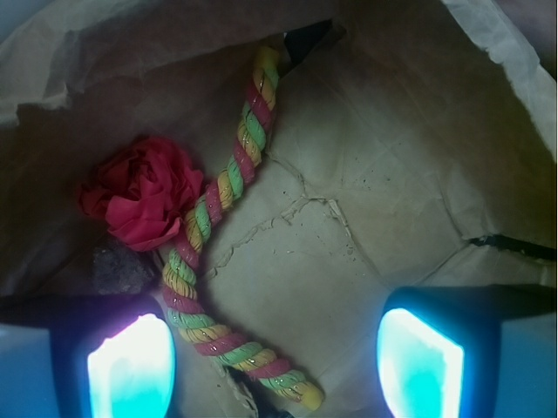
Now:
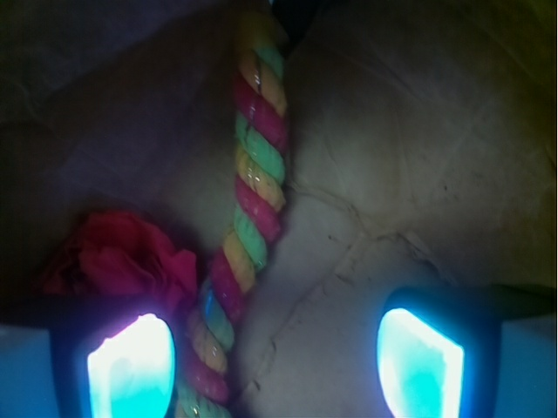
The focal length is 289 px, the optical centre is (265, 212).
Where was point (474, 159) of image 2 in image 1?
[386, 167]
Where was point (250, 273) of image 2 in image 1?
[229, 197]
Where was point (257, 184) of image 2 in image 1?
[246, 145]
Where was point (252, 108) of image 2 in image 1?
[254, 100]
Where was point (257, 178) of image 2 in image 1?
[247, 142]
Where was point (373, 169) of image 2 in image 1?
[322, 157]
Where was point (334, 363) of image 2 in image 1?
[266, 268]
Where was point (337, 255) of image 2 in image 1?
[285, 204]
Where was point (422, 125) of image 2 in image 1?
[360, 138]
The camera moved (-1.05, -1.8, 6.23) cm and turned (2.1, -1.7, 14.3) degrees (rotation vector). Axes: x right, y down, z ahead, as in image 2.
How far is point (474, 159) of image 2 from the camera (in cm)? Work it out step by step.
In image 1: (386, 167)
Lens distortion: too large to triangulate
Depth ≈ 10.3 cm
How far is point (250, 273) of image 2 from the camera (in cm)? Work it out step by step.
In image 1: (229, 197)
Lens distortion: small
With the camera's turn undone = (229, 197) rotated by (-2.1, 1.7, -14.3) degrees = (236, 216)
Parallax in y = 216 − 273 = -57 px
Pixels from centre = 216 − 212 = 4 px
Depth = (focal length × move down − pixels from centre × move ahead) / parallax = (289 × (-1.8) − 4 × 6.23) / (-57) = (-520.2 − 24.92) / (-57) = -545.12 / (-57) = 9.6 cm
